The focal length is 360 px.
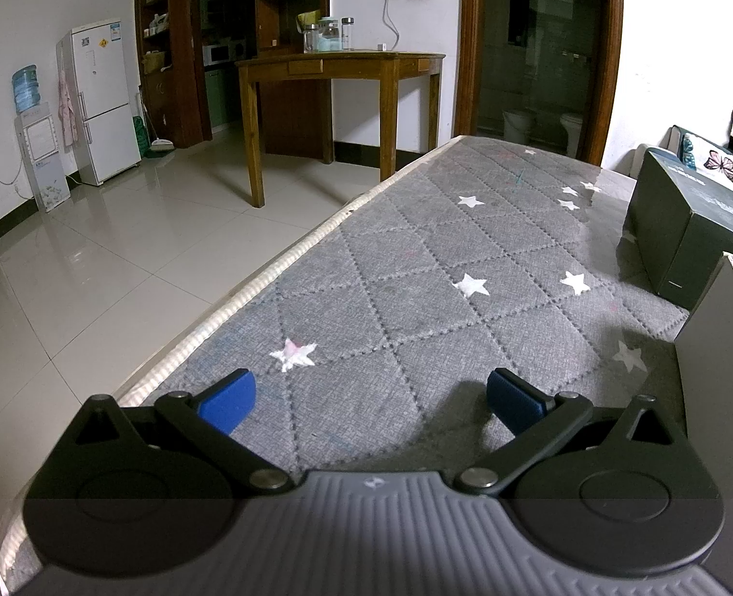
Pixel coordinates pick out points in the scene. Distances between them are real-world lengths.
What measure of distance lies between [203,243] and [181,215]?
1.323 ft

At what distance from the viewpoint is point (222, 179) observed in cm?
209.5

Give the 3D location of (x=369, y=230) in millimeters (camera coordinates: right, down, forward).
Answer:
(2, -49, 257)

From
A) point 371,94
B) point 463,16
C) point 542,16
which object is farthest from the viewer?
point 542,16

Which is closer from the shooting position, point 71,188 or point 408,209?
point 408,209

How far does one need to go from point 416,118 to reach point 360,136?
15.93 inches

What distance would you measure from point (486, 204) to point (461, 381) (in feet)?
0.65

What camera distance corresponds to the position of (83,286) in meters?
1.22

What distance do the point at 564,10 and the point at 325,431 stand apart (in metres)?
3.70

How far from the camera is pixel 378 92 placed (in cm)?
190.0

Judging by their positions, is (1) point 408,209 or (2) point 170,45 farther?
(2) point 170,45

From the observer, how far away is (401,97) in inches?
72.80

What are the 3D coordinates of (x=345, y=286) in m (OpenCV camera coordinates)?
(-0.012, -0.007, 0.207)

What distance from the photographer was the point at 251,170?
1.66 metres

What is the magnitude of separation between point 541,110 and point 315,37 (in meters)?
2.19

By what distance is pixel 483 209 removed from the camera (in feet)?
0.95

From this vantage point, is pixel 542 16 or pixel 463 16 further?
pixel 542 16

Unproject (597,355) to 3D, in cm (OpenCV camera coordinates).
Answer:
(12.2, 3.1, 16.1)

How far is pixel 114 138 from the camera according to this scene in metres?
2.21

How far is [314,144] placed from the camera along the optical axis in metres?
2.31

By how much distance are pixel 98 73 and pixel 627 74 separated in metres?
3.54

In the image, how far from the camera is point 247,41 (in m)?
3.04

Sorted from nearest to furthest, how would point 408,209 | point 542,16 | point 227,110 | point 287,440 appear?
1. point 287,440
2. point 408,209
3. point 542,16
4. point 227,110
